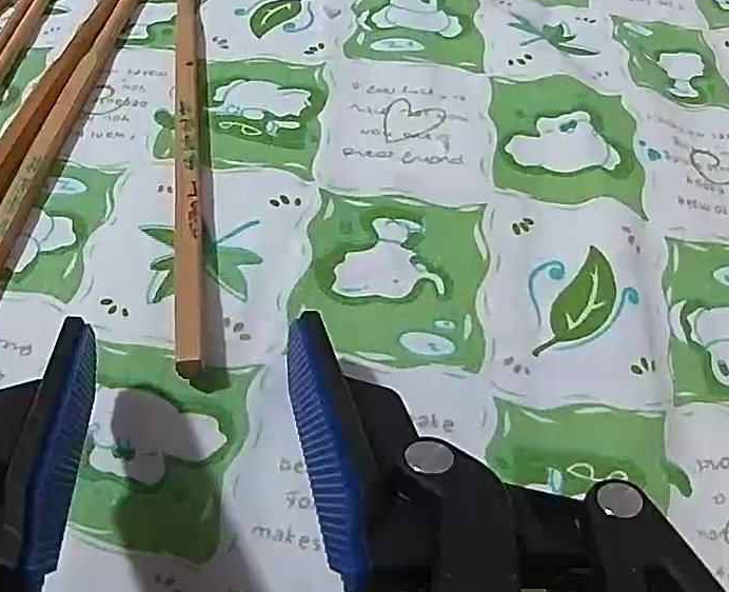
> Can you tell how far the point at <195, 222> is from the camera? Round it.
15 centimeters
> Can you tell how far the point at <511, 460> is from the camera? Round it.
13 centimeters
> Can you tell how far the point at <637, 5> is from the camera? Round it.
21 centimeters
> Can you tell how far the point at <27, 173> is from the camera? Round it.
15 centimeters
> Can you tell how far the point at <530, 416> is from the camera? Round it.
13 centimeters
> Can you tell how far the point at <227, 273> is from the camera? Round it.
15 centimeters
